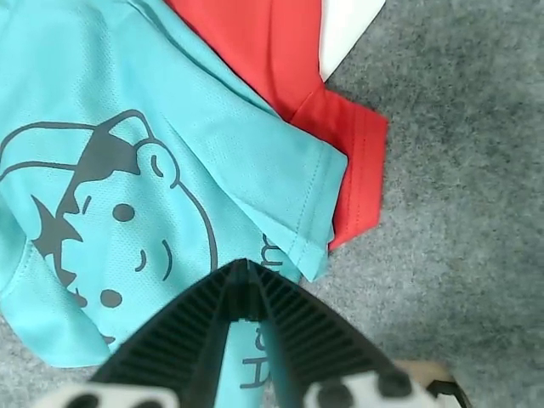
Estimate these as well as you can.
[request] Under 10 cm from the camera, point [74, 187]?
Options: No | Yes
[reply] No
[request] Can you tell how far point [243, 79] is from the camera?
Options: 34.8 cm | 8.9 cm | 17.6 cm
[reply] 17.6 cm
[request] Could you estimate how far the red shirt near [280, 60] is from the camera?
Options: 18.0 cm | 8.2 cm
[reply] 18.0 cm
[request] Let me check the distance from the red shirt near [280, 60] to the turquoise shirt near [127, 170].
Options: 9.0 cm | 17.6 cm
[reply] 9.0 cm
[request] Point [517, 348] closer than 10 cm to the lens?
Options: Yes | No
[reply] No
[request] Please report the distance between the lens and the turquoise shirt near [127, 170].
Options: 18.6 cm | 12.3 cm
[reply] 18.6 cm
